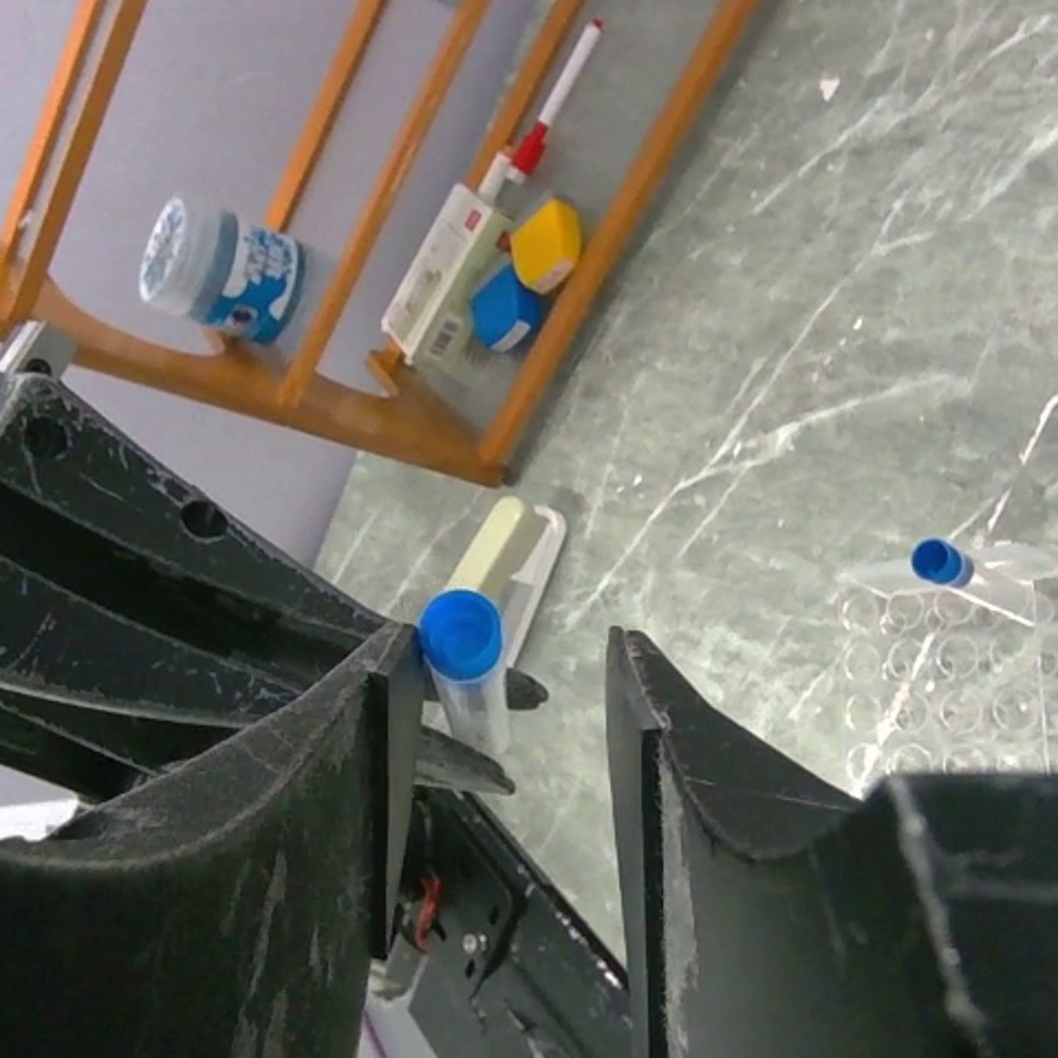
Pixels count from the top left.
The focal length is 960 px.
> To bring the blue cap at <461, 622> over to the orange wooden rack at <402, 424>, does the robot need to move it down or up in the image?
up
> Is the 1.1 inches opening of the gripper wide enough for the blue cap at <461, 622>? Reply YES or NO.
YES
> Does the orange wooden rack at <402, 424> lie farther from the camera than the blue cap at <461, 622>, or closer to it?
farther
